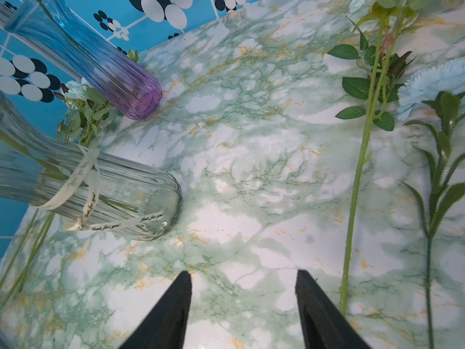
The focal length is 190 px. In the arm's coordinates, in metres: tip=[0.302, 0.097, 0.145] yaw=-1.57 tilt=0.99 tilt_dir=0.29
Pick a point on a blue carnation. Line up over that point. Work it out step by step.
Blue carnation: at (450, 81)
Spot straight below the gripper: (290, 279)
Error right in the image ≈ 0.161 m
Error up in the image ≈ 0.144 m
Image right, in the arm's axes = (cos(yaw), sin(yaw)) = (cos(-1.57), sin(-1.57)) = (0.001, -1.000)
Image up, in the arm's axes = (-sin(yaw), cos(yaw)) = (1.000, 0.001)
Move = error right · image right + error up · image up = 0.161 · (0.001, -1.000) + 0.144 · (1.000, 0.001) = (0.144, -0.161) m
Target = tip + move = (0.302, 0.097) + (0.144, -0.161) = (0.446, -0.064) m
Distance to move = √(0.144² + (-0.161)²) = 0.216 m
Lined up before moving (within 0.02 m)? 0.216 ≥ 0.02, so no
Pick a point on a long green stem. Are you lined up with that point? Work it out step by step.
Long green stem: at (356, 187)
Spot straight below the gripper: (290, 279)
Error right in the image ≈ 0.080 m
Error up in the image ≈ 0.083 m
Image right, in the arm's axes = (cos(yaw), sin(yaw)) = (cos(-1.57), sin(-1.57)) = (0.001, -1.000)
Image up, in the arm's axes = (-sin(yaw), cos(yaw)) = (1.000, 0.001)
Move = error right · image right + error up · image up = 0.080 · (0.001, -1.000) + 0.083 · (1.000, 0.001) = (0.083, -0.080) m
Target = tip + move = (0.302, 0.097) + (0.083, -0.080) = (0.385, 0.017) m
Distance to move = √(0.083² + (-0.080)²) = 0.115 m
Lined up (within 0.02 m)? 0.115 ≥ 0.02, so no
